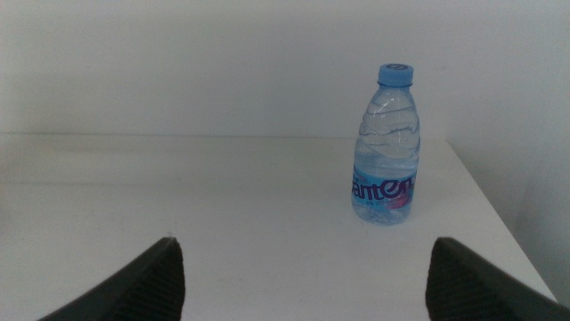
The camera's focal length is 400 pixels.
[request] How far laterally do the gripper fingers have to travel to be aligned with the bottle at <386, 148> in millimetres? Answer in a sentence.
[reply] The TCP must translate sideways to align with the bottle at <386, 148>, by 94 millimeters right.
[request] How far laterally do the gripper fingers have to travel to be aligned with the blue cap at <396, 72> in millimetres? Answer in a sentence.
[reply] The TCP must translate sideways to align with the blue cap at <396, 72>, by 97 millimeters right.
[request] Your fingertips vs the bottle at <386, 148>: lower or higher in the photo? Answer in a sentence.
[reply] In the photo, the fingertips appear lower than the bottle at <386, 148>.
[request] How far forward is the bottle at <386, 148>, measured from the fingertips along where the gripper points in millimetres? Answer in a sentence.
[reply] Along the gripper's pointing direction, the bottle at <386, 148> lies ahead of the fingertips by 283 millimeters.
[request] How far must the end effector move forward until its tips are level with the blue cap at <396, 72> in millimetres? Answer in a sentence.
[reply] In the gripper's forward direction, the gap from the tips to the blue cap at <396, 72> measures 282 millimeters.
